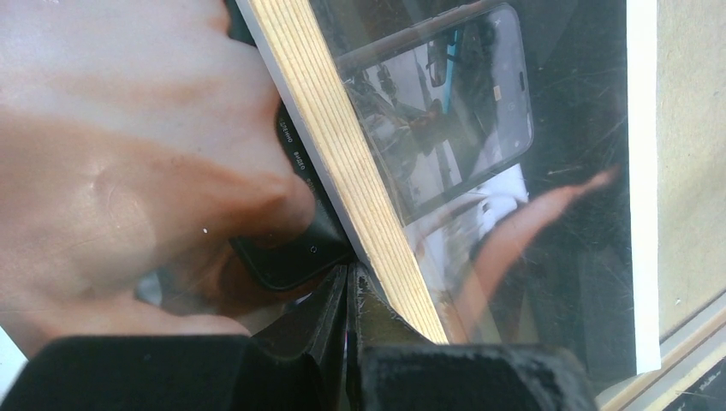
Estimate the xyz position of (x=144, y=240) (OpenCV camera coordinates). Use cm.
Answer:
(-7.5, 1.0, 12.2)

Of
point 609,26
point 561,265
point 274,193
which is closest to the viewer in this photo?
point 274,193

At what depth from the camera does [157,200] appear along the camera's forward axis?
0.397 feet

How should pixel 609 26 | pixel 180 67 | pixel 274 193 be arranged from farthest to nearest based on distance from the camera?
pixel 609 26, pixel 274 193, pixel 180 67

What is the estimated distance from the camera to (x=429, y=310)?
0.482 feet

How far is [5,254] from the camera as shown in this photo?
0.110 meters

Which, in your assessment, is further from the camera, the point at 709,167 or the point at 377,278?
the point at 709,167

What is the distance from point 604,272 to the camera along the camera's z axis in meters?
0.210

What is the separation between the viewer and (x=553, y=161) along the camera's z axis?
0.574 feet

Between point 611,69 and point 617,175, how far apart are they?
0.055 meters

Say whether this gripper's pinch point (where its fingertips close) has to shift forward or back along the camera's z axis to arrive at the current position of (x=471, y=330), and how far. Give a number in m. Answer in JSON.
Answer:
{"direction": "forward", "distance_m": 0.038}

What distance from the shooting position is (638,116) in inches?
7.37

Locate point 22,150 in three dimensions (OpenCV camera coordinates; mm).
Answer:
(-100, -17, 105)

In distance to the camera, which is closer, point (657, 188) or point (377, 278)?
point (377, 278)

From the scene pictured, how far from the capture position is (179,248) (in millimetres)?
127

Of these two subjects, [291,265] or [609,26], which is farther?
[609,26]

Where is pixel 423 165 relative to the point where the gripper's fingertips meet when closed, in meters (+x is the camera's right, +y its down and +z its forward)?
(0.030, -0.043, 0.003)

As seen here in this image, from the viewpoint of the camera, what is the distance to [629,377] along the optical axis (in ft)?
0.806

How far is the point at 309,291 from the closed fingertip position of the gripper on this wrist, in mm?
18

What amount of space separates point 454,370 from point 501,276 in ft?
0.538

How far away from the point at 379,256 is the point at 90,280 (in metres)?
0.097

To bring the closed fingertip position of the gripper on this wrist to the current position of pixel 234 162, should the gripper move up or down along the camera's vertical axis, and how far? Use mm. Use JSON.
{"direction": "up", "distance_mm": 41}

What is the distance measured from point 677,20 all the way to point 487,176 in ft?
0.438

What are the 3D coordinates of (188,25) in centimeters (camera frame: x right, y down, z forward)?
(-5.5, -5.6, 11.1)

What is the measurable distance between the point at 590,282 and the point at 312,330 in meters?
0.189

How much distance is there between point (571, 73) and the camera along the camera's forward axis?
0.542ft

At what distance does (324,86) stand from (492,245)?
0.109 m
